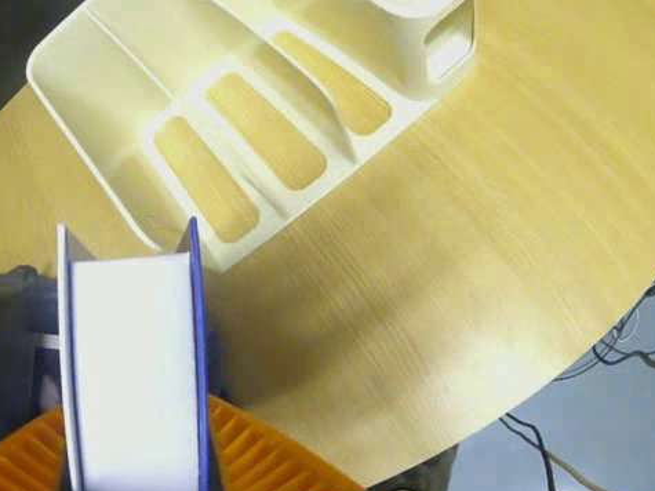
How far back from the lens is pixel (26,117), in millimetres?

533 mm.

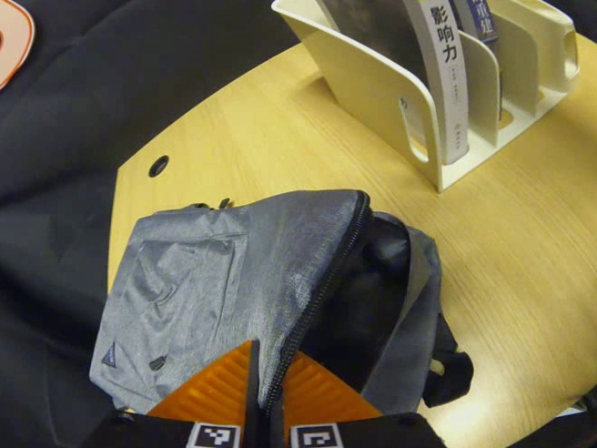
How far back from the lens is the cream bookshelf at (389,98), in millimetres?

230 mm.

